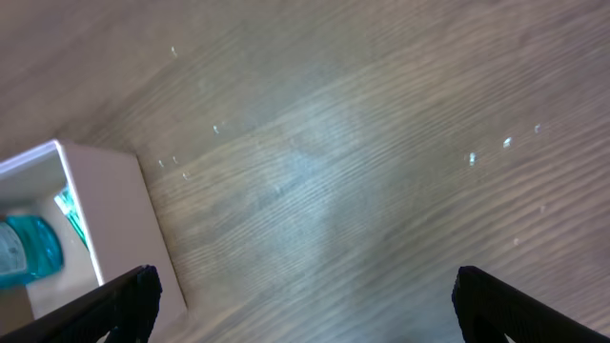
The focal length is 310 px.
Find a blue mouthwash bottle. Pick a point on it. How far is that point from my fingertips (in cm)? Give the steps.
Where the fingertips would meet: pixel (301, 283), depth ≈ 9.5 cm
Blue mouthwash bottle: pixel (30, 248), depth ≈ 33.2 cm
Ahead = object depth − fingertip depth = 33.2 − 9.5 = 23.7 cm
Right of the fingertips ≈ -29.4 cm
Down from the fingertips ≈ 5.0 cm
Straight-line distance = √(ahead² + right² + down²) = √(23.7² + (-29.4)² + 5.0²) = 38.1 cm
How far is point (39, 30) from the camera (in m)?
0.394
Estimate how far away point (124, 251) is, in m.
0.281
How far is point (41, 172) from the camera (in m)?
0.306
